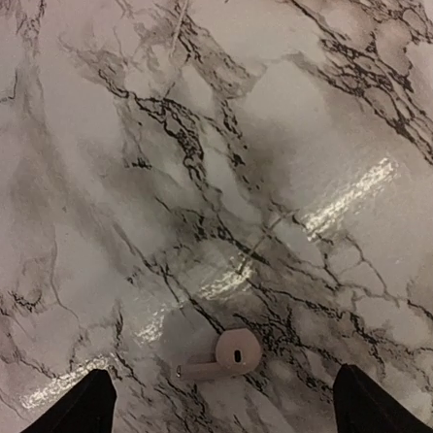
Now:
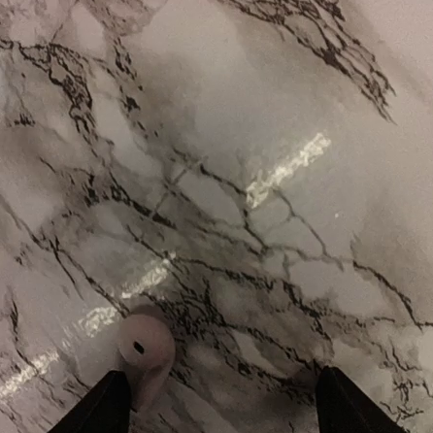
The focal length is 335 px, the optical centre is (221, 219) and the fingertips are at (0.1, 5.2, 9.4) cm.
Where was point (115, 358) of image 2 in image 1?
[209, 366]
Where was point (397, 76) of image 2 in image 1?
out of view
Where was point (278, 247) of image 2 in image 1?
[349, 285]
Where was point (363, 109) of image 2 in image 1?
[425, 172]
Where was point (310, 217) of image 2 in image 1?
[376, 262]
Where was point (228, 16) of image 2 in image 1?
[318, 88]
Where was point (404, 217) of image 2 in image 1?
out of view
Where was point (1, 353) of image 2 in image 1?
[100, 355]
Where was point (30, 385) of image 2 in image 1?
[123, 384]
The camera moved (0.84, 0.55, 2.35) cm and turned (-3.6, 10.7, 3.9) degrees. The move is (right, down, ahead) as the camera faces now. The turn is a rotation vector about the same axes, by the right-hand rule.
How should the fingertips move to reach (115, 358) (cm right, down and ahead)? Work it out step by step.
In image 1: (209, 366)
Lens distortion: too large to triangulate
Depth by eye ≈ 9.4 cm
Right of the camera ≈ -3.3 cm
Down from the camera ≈ 4.3 cm
From the fingertips = (right, down, depth) - fingertips = (-3.3, 4.3, 9.4) - (0.1, 5.2, 9.4) = (-3.4, -0.9, 0.0) cm
Between the fingers? maybe
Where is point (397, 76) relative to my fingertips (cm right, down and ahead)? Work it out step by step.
In image 1: out of view, so can't triangulate
Depth by eye ≈ 9.2 cm
Right of the camera ≈ 5.7 cm
Down from the camera ≈ -4.6 cm
From the fingertips = (right, down, depth) - fingertips = (5.7, -4.6, 9.2) - (0.1, 5.2, 9.4) = (5.6, -9.8, -0.2) cm
Between the fingers? no
